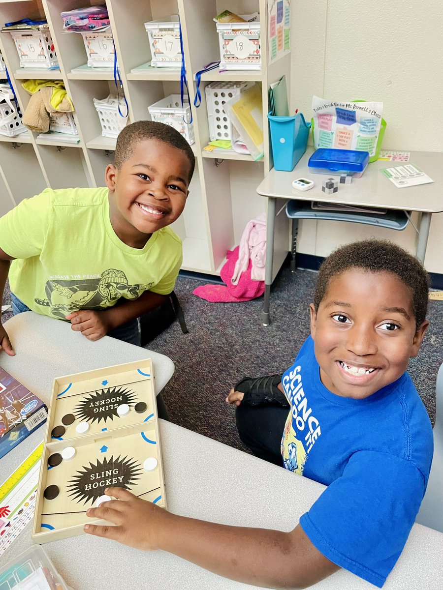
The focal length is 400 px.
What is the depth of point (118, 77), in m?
1.96
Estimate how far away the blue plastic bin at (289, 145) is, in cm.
183.1
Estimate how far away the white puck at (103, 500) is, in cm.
69.5
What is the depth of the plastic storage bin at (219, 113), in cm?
197.9
